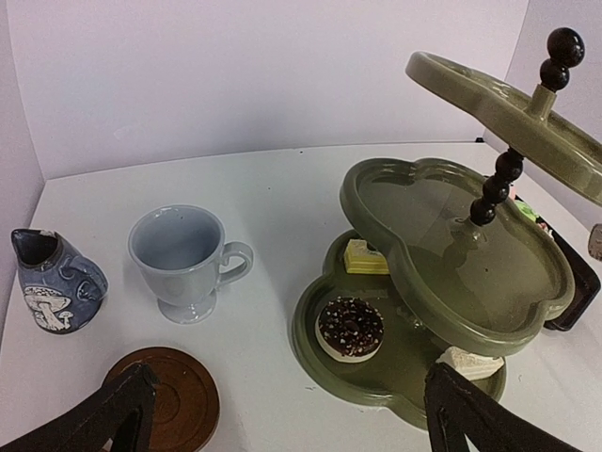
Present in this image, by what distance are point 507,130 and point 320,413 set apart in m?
0.262

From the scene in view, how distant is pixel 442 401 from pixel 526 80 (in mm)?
972

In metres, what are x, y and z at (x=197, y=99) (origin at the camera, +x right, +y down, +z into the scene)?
(-0.162, -0.206, 0.504)

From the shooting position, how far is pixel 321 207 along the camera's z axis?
0.482 m

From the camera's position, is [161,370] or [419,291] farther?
[161,370]

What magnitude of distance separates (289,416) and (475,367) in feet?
0.590

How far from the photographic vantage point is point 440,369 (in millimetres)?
86

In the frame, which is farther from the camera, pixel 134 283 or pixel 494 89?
pixel 134 283

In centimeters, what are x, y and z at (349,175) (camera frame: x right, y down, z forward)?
(4.9, -3.8, 27.0)

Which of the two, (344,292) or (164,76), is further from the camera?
(164,76)

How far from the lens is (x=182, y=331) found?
0.298 metres

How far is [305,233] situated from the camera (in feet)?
1.423

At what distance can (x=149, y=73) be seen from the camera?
0.442m

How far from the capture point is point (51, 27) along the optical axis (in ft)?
1.060

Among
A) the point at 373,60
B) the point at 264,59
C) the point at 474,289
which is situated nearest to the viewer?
the point at 474,289

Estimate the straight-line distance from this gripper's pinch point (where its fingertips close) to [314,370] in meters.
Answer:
0.207

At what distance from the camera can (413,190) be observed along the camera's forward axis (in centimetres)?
29.7

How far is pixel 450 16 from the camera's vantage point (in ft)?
1.812

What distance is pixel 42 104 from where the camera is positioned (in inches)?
15.35

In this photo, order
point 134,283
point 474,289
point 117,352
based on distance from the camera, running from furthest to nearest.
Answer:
point 134,283, point 117,352, point 474,289

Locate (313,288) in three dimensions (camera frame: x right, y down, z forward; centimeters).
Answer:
(2.4, 7.6, 35.4)

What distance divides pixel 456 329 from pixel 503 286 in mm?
78

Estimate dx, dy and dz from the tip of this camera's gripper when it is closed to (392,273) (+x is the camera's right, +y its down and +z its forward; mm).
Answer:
(68, -17, 116)

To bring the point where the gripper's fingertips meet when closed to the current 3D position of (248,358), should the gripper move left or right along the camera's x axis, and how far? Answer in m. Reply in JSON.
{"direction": "left", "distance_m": 0.042}

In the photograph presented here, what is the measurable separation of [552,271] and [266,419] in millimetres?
295

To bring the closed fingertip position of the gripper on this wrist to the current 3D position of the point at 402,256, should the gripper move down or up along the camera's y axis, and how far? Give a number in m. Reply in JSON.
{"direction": "up", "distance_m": 0.028}

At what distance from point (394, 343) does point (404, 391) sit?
0.056 meters
